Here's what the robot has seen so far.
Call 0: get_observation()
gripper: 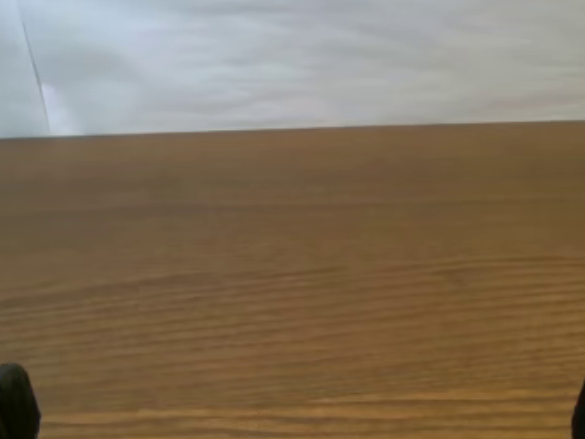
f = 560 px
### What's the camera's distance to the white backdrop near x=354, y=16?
It's roughly 56.3 centimetres from the lens.

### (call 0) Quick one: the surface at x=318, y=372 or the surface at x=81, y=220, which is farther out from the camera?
That's the surface at x=81, y=220.

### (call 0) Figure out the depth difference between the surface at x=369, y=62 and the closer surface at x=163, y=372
Around 26.0 centimetres deeper.

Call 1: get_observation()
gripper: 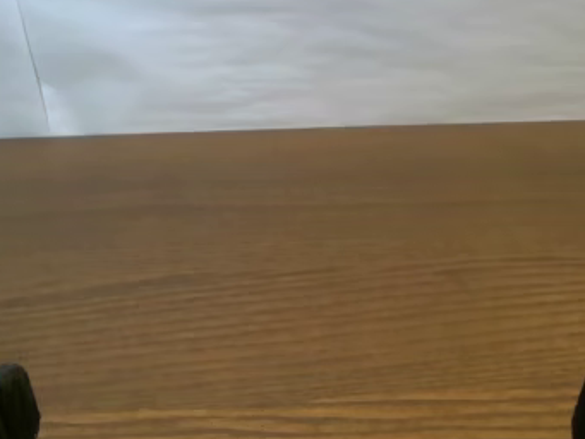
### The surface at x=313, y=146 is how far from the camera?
58.6 centimetres from the camera.

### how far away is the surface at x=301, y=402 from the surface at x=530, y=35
Around 46.5 centimetres, point to point.

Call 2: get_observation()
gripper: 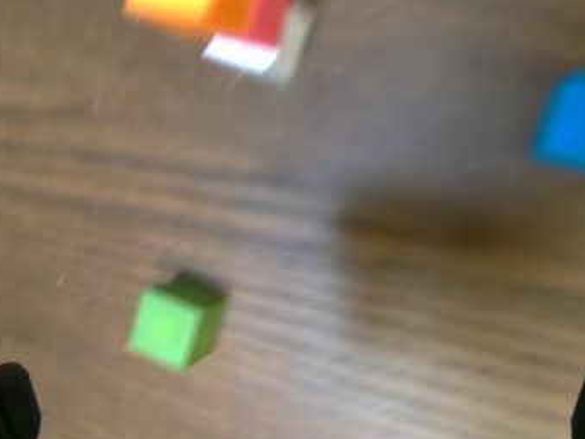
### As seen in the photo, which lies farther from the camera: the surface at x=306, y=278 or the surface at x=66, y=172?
The surface at x=66, y=172 is the farther one.

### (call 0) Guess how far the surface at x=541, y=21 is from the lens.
56.8 centimetres or so.

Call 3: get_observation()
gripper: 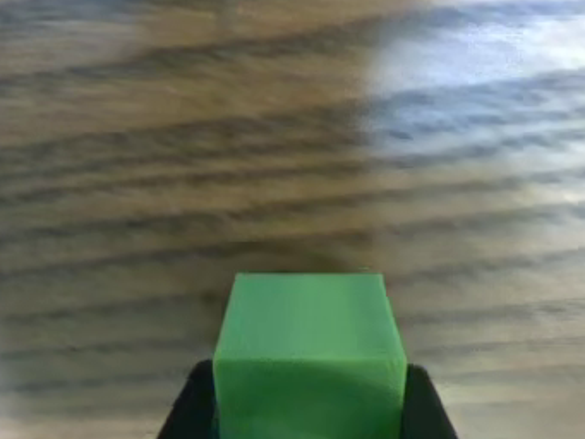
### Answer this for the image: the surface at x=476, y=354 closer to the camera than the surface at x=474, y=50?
No

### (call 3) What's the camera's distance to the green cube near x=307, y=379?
Close to 8.2 centimetres.

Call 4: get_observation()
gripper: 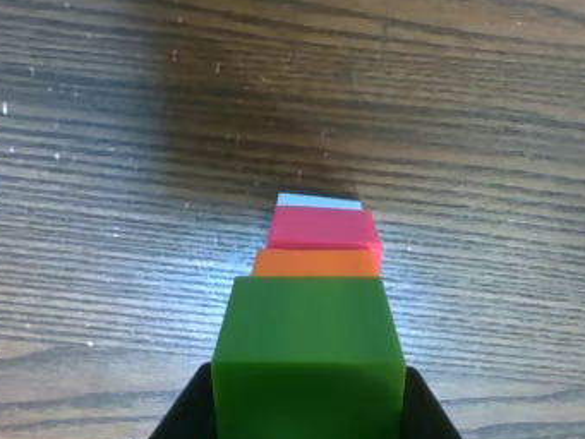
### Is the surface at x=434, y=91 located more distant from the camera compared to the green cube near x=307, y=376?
Yes

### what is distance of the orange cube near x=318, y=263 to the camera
The orange cube near x=318, y=263 sits about 11.8 centimetres away.

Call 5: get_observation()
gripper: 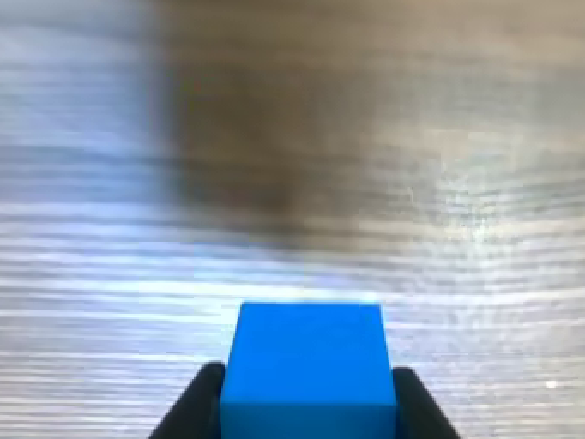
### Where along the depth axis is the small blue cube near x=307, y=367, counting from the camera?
About 8.8 centimetres from the camera.

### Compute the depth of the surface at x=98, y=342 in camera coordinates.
Somewhere near 14.2 centimetres.

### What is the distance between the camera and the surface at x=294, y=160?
I'd estimate 12.1 centimetres.

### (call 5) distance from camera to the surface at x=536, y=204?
The depth is 12.6 centimetres.

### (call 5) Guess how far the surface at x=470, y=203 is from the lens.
That's 12.5 centimetres.

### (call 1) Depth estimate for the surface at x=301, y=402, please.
About 30.8 centimetres.

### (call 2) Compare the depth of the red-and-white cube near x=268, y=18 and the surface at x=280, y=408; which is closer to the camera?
That's the red-and-white cube near x=268, y=18.

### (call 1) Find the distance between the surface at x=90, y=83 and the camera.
59.3 centimetres, roughly.

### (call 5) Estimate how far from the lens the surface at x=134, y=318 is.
The camera is 13.9 centimetres from the surface at x=134, y=318.

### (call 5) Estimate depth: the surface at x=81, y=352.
It's 14.3 centimetres away.

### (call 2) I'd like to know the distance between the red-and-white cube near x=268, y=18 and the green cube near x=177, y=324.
They're about 12.7 centimetres apart.

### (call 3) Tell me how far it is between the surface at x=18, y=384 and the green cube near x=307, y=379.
~6.4 centimetres

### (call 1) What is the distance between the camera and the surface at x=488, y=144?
Roughly 58.1 centimetres.

